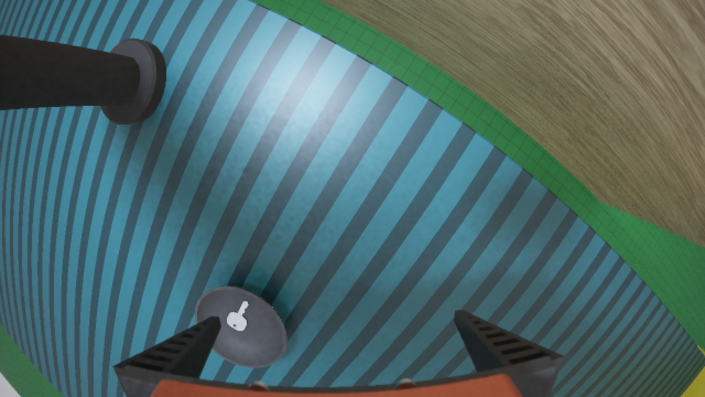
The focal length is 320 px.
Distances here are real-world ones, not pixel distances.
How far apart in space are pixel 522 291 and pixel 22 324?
0.922 meters

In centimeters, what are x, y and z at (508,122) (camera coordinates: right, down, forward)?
(50.8, -24.6, 93.7)

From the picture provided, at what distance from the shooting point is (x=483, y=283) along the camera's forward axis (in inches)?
11.36

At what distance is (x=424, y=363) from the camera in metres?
0.313

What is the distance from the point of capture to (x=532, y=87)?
593mm

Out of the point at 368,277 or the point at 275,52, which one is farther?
the point at 368,277

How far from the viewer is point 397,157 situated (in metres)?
0.268

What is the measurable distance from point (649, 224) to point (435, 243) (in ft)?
4.587

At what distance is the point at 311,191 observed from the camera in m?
0.280

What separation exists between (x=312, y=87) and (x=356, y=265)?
6.45 inches

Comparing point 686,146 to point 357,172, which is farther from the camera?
point 686,146

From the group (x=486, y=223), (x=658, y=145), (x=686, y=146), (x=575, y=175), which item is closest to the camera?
(x=486, y=223)

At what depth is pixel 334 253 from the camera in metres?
0.291

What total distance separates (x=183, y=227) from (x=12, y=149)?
0.386m

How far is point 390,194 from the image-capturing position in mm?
276

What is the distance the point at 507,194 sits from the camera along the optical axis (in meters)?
0.268

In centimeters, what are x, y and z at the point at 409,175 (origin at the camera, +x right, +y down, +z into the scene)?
(4.9, -1.9, 27.1)
